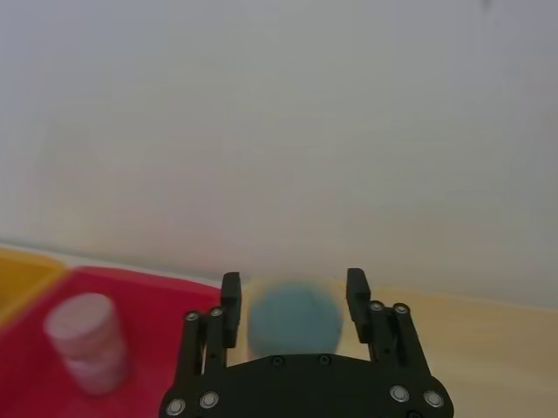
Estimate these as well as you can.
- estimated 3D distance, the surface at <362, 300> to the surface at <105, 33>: 326 mm
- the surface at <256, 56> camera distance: 289 mm
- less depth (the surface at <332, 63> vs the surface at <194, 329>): the surface at <194, 329>
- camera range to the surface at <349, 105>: 292 mm
